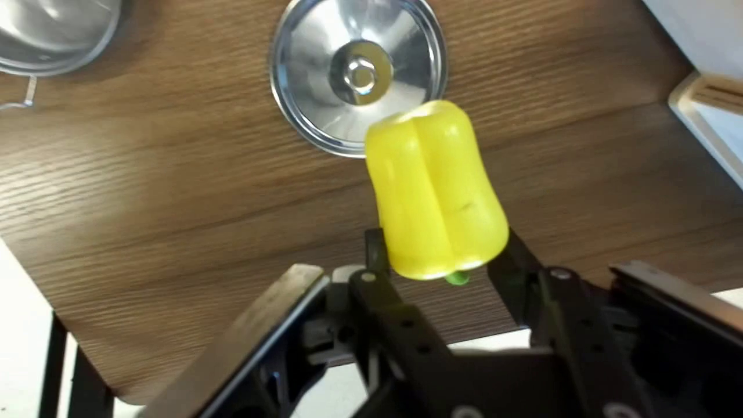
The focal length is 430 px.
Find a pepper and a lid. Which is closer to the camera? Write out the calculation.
Pepper: at (435, 188), depth ≈ 14.8 cm
Lid: at (359, 74), depth ≈ 24.1 cm
Compare the depths: 14.8 < 24.1
Closer to the camera: pepper
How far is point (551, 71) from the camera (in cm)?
24.7
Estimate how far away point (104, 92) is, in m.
0.242
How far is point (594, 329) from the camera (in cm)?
9.4
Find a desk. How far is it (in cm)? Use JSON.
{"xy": [191, 198], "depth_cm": 27.6}
